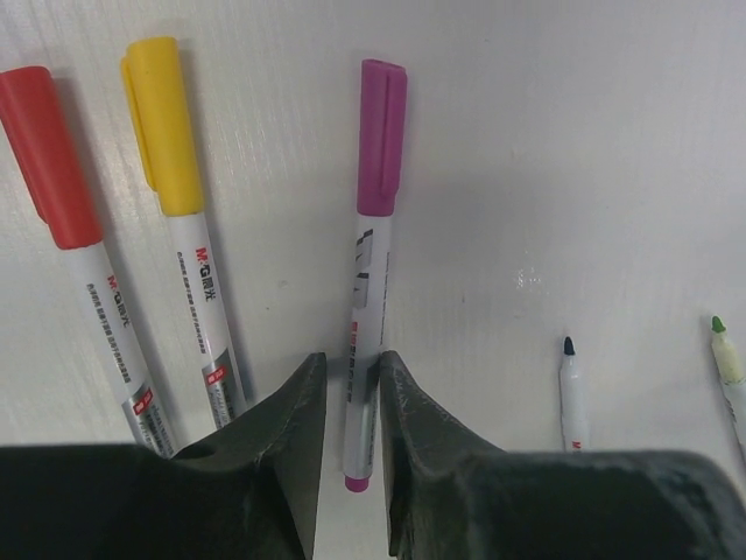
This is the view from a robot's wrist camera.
Query: Which side of the purple-capped pen at x=385, y=81 would I tap, left or right as seen in the image, to move it farther from the yellow-capped pen at x=152, y=69?
Result: Left
Query: Viewing this photo upside down, on which side of the purple-capped pen at x=385, y=81 does the yellow-capped pen at x=152, y=69 appear: left or right?
Result: Right
